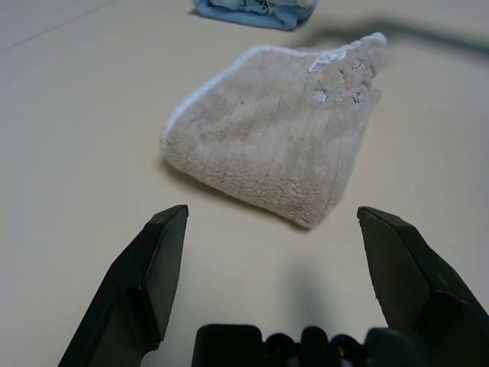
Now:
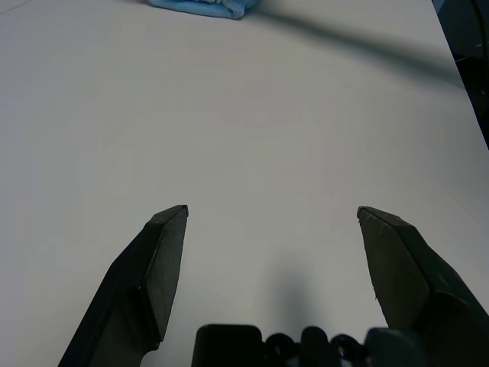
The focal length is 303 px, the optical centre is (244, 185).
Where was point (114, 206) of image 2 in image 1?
hidden
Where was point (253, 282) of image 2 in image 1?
hidden
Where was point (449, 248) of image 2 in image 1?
out of view
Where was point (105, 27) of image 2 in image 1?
[152, 38]
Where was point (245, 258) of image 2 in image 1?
[286, 317]
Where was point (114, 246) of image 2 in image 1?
hidden
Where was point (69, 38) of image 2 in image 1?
[117, 49]
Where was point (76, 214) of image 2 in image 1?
[109, 247]
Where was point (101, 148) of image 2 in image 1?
[139, 172]
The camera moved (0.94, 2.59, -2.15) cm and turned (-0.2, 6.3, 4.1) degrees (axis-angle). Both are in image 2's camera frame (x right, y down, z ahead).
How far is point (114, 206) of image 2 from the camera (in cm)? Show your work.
Match in image 1: hidden, so can't triangulate
Depth by eye ≈ 20.8 cm
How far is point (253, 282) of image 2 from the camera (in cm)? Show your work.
Match in image 1: hidden, so can't triangulate
Depth by eye ≈ 18.1 cm
